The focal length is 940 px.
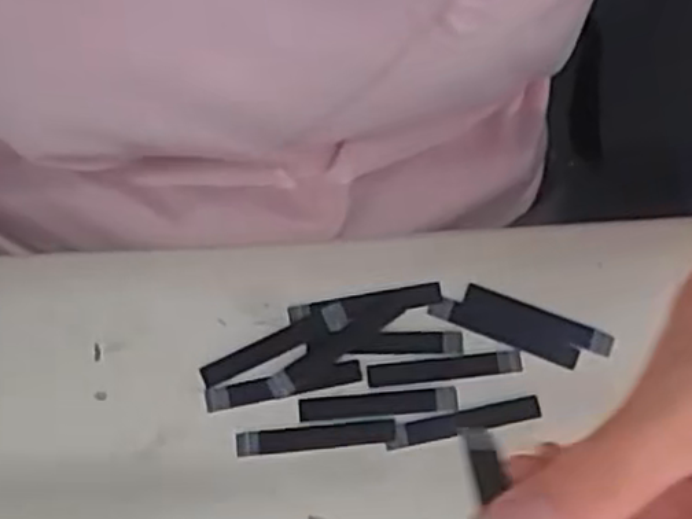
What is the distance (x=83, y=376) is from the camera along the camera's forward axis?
0.365 metres

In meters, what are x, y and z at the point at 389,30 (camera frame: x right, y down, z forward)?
(0.014, -0.076, 0.312)

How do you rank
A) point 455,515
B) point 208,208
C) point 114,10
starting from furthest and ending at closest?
point 208,208, point 455,515, point 114,10

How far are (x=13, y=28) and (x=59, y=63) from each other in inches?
0.70

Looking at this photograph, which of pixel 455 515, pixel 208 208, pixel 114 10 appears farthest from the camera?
pixel 208 208

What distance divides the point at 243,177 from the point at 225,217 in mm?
28

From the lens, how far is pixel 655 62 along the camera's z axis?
571mm

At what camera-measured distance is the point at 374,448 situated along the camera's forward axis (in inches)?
14.13

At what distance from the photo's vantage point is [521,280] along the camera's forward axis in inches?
15.03

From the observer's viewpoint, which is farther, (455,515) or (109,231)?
(109,231)

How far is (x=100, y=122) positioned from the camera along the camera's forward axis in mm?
328

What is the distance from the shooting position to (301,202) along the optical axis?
43.5cm

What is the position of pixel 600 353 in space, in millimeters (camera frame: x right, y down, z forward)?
(101, 37, 373)

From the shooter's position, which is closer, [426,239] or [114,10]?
[114,10]

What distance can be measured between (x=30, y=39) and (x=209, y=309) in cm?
12.6

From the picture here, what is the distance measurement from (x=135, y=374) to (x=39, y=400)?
0.126ft

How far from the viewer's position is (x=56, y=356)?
0.368 m

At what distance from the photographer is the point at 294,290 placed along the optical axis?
1.237 ft

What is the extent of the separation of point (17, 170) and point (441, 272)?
0.741ft

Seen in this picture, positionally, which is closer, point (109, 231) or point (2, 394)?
point (2, 394)

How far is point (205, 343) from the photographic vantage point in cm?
37.0

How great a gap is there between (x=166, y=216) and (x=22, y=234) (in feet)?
0.310

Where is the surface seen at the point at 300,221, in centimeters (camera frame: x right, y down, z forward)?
(-2.2, -1.8, 44.1)
